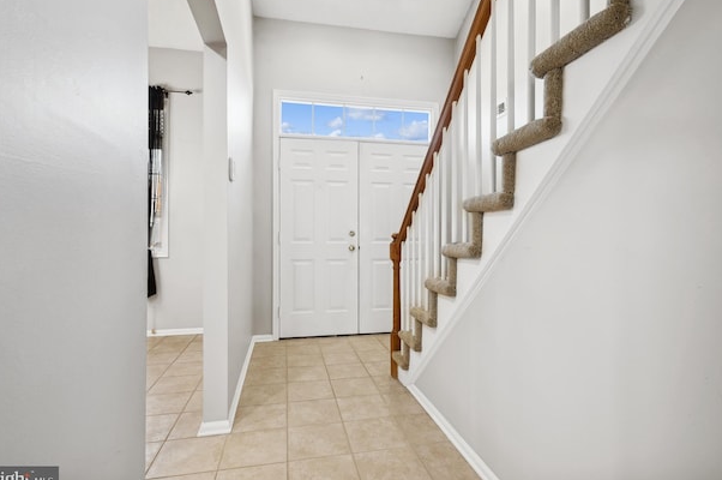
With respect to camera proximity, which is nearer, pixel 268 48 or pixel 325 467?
pixel 325 467

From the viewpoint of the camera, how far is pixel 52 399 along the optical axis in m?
0.52

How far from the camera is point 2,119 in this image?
0.42m

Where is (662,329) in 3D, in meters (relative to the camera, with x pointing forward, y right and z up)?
(0.85, 0.75, -0.22)

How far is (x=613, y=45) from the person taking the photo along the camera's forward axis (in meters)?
0.87

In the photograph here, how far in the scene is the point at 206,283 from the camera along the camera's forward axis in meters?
1.89

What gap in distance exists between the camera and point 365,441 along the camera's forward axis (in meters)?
1.81

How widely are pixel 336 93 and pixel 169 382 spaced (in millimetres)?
3155

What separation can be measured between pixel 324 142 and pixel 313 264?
4.41 feet

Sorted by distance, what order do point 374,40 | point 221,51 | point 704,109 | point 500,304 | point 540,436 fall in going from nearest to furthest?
1. point 704,109
2. point 540,436
3. point 500,304
4. point 221,51
5. point 374,40

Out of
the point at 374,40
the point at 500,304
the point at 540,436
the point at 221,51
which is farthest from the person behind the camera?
the point at 374,40

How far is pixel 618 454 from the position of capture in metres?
0.96

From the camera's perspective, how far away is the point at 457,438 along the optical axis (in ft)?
5.83

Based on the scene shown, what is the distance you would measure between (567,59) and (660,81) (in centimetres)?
24

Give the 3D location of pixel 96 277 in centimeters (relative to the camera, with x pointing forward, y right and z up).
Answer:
(64, -50, -7)

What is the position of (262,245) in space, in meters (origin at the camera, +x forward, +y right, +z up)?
(3.58, -1.05, -0.06)

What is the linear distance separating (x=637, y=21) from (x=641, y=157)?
33 cm

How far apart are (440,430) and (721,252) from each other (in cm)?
161

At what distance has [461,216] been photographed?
1781mm

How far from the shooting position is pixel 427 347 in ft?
6.61

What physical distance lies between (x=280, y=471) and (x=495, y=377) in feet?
3.58

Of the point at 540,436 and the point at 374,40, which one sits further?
the point at 374,40
